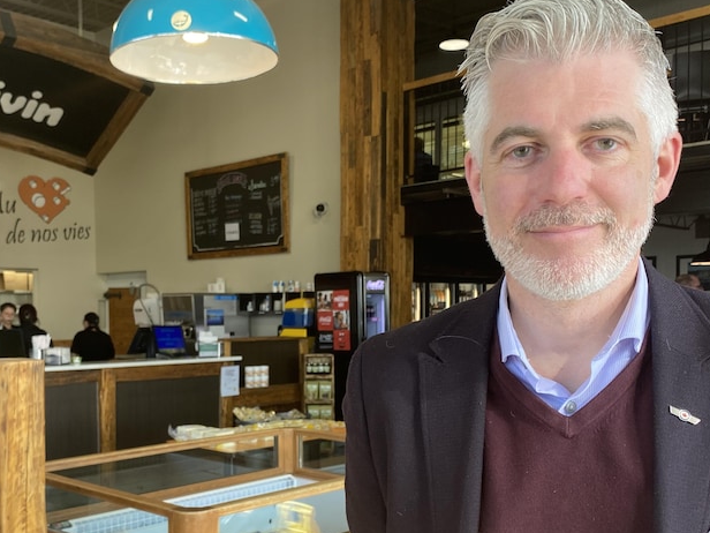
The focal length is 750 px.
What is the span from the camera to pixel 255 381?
749cm

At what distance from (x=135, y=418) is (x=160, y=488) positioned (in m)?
3.20

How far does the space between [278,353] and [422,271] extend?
8.41 feet

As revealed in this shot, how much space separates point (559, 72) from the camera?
1134mm

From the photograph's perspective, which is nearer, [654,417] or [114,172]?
[654,417]

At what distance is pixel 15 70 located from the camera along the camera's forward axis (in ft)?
20.5

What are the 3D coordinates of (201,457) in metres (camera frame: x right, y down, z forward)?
(-0.68, 0.84, 3.29)

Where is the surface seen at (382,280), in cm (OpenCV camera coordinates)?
(29, 16, 825)

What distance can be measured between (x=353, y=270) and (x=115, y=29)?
5.25 meters

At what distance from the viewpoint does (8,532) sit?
80.2 inches

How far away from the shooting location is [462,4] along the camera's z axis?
11.4m

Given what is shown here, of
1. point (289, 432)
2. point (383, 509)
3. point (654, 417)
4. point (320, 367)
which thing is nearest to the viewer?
point (654, 417)

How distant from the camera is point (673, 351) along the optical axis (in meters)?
1.14

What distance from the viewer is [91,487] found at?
2.55 m

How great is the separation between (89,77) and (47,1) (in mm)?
6004

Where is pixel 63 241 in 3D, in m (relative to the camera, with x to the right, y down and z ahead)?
(-4.93, -0.42, 12.55)

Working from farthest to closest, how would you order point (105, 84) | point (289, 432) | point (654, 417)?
point (105, 84) → point (289, 432) → point (654, 417)

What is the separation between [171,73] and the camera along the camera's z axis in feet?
13.0

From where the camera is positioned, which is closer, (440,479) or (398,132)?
(440,479)

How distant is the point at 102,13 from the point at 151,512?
37.0 ft

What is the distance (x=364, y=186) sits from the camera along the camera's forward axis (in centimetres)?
860

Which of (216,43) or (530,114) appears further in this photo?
(216,43)

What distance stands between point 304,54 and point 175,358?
15.9ft
